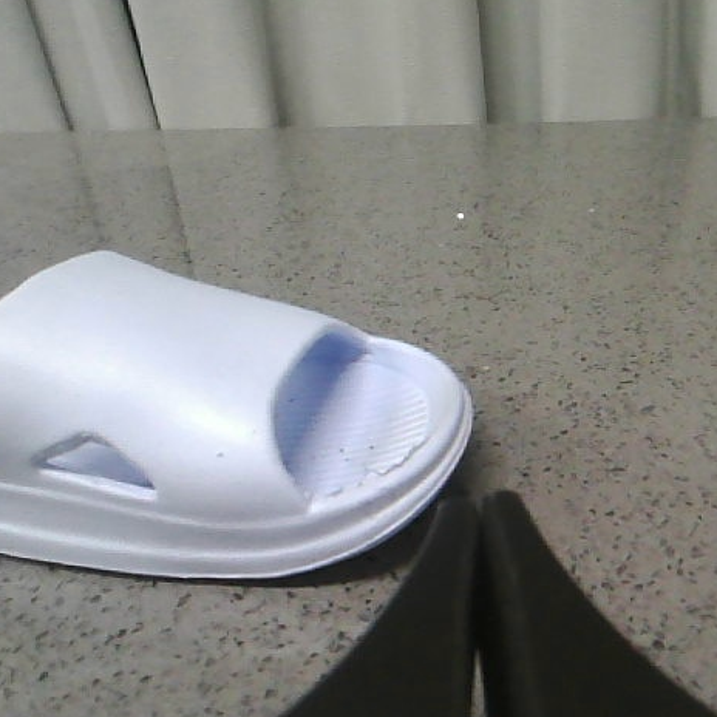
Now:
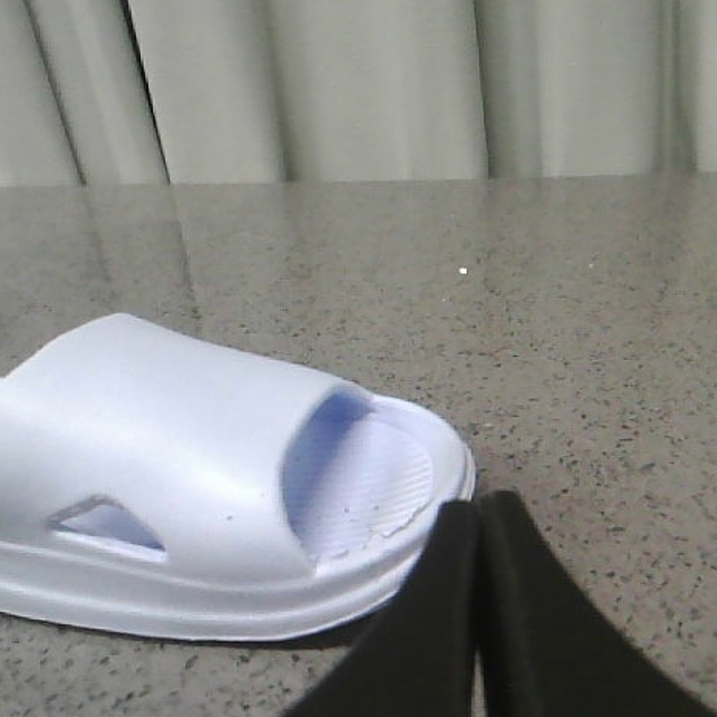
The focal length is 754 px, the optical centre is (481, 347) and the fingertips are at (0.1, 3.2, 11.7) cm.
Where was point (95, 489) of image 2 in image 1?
[81, 426]
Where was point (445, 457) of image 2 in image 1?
[442, 398]
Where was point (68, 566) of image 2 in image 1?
[56, 504]
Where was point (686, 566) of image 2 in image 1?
[687, 505]
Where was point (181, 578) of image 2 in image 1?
[172, 516]
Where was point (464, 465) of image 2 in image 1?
[461, 407]
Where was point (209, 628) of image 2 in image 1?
[201, 566]
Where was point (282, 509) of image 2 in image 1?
[274, 447]
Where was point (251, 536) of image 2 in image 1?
[242, 474]
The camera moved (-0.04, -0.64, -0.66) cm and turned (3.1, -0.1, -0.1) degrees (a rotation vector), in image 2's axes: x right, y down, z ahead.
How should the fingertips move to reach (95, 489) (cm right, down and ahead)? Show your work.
Match in image 1: (81, 426)
Lens distortion: small
Corrected for the turn = (81, 426) rotated by (-3.1, 0.1, 0.1) degrees = (80, 467)
Parallax in y = 467 - 489 = -22 px
Pixels from centre = 467 - 347 = 120 px
Depth = (focal length * move down - pixels from centre * move ahead) / parallax = (754 * (-0.64) - 120 * (-0.66)) / (-22) = (-482.56 - (-79.2)) / (-22) = -403.36 / (-22) = 18.3 cm
Right of the camera = (x - centre x) * depth / focal length = (95 - 481) * 18.3 / 754 = -9.4 cm
Down from the camera = (y - centre y) * depth / focal length = (489 - 347) * 18.3 / 754 = 3.4 cm
From the fingertips = (right, down, depth) - fingertips = (-9.4, 3.4, 18.3) - (0.1, 3.2, 11.7) = (-9.5, 0.2, 6.6) cm
Would the fingertips close on that exact spot? no
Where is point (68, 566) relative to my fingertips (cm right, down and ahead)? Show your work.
Match in image 1: (56, 504)
Lens distortion: small, but the parallax is too slight for a reliable depth
Estimated depth ~ 19.6 cm
Right of the camera ~ -10.6 cm
Down from the camera ~ 5.6 cm
From the fingertips = (right, down, depth) - fingertips = (-10.6, 5.6, 19.6) - (0.1, 3.2, 11.7) = (-10.7, 2.4, 7.9) cm
Would the fingertips close on that exact spot? no
